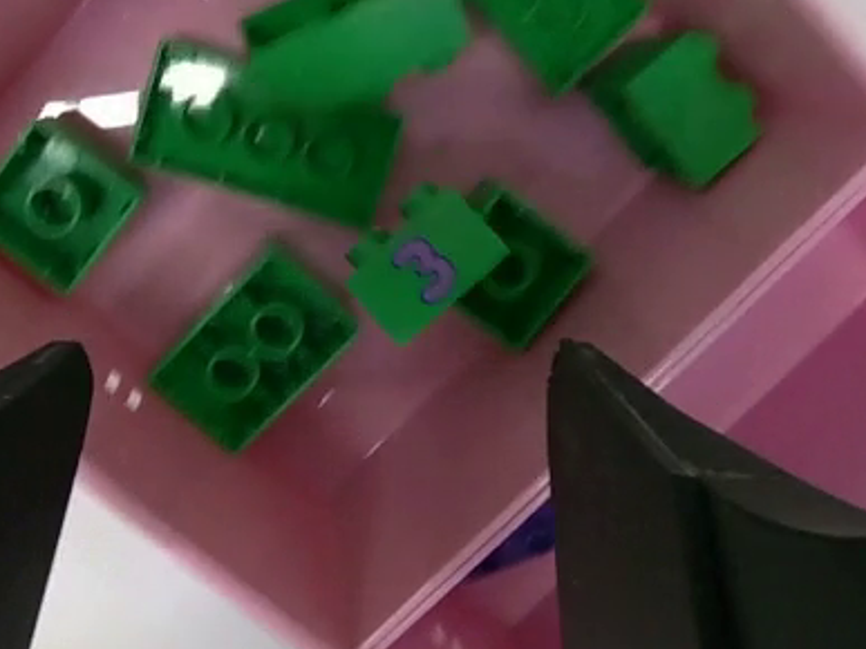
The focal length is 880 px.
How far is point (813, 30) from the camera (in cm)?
17.2
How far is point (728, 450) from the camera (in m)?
0.094
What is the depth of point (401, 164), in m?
0.237
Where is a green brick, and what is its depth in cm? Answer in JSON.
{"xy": [274, 330], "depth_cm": 22.4}
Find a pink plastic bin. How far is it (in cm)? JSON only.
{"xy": [831, 305], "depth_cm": 25.3}
